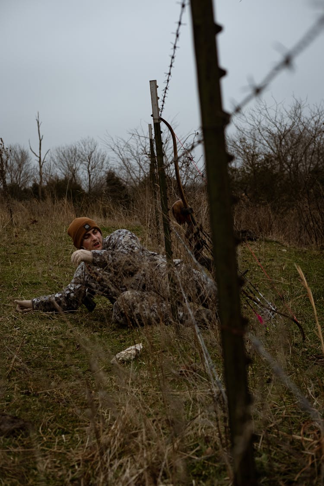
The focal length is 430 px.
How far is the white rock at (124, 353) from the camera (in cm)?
269.5
